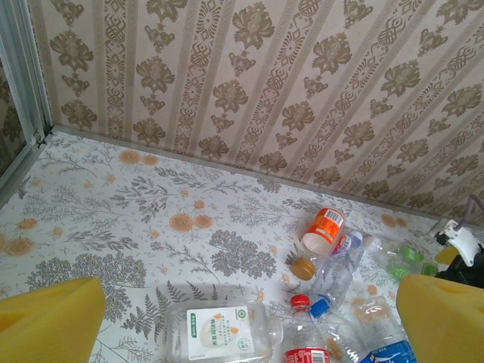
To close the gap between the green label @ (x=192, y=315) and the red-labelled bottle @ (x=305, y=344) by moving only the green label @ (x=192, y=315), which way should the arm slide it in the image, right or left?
right

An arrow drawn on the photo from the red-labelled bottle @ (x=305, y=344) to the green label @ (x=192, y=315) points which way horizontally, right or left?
left

